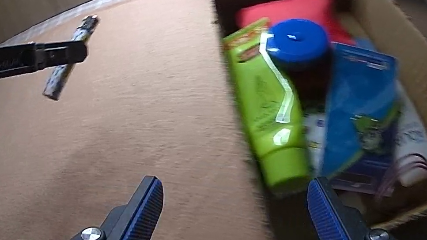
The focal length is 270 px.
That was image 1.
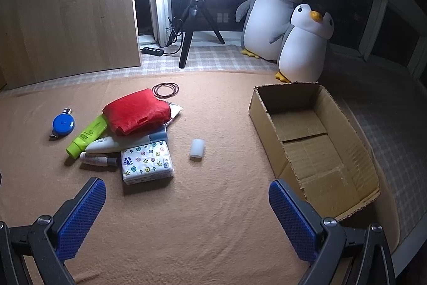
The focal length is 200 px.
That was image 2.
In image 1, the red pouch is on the right.
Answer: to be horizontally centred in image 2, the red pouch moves right.
